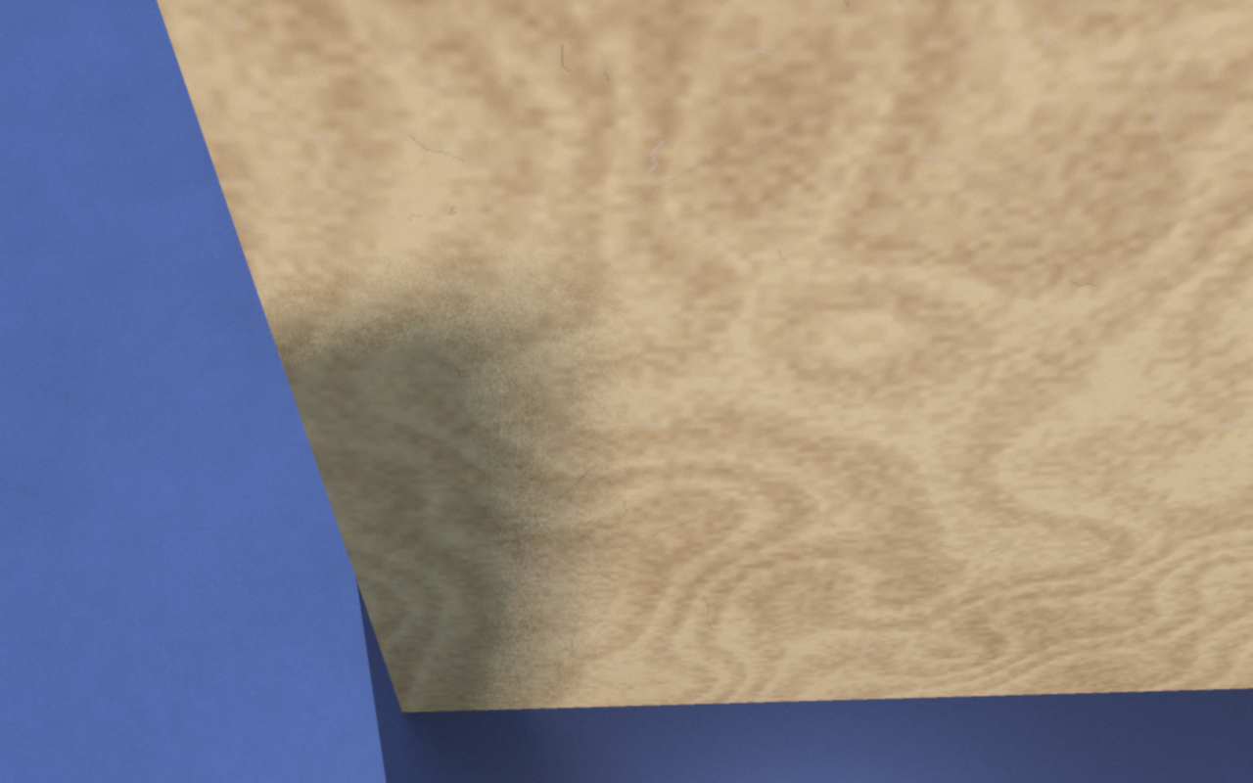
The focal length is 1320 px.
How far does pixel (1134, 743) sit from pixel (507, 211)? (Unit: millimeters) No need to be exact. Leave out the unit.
162
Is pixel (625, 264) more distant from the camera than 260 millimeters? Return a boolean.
false
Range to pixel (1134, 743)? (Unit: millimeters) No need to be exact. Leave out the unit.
222
